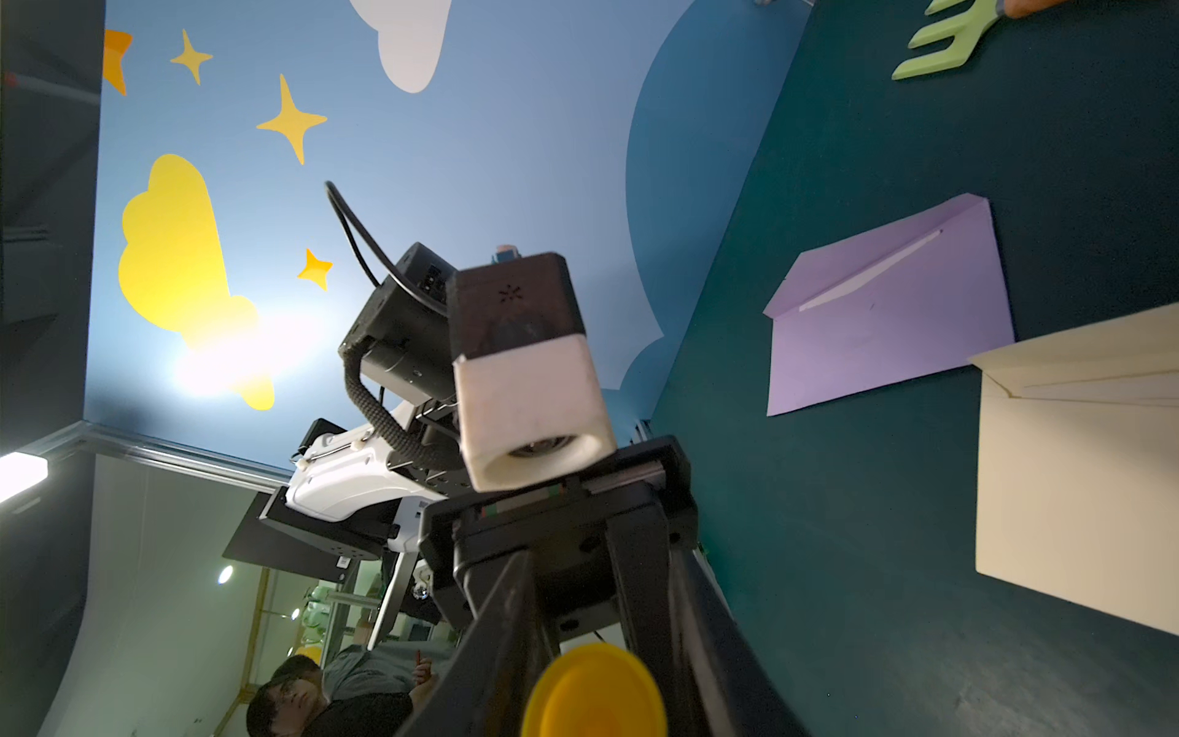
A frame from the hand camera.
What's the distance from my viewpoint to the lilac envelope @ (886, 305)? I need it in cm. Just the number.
33.9
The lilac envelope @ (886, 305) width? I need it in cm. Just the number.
12.4
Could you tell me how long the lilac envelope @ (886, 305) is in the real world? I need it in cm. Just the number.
20.6
